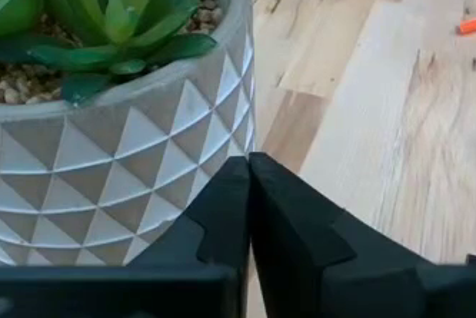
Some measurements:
To make 'the orange pencil @ [475, 25] is ___ the camera than the potted plant @ [59, 32]' true, which would you put in the blank, closer to or farther from? Farther from
If a photographer sorted just the potted plant @ [59, 32] and the orange pencil @ [475, 25] into near and far layers, would the potted plant @ [59, 32] go in the background or the foreground? The foreground
In standard pixel coordinates, does the orange pencil @ [475, 25] have a smaller x-coordinate than the potted plant @ [59, 32]? No
In an upside-down mirrored copy of this picture, flipped only top to bottom, which half holds the orange pencil @ [475, 25]: left or right? Right
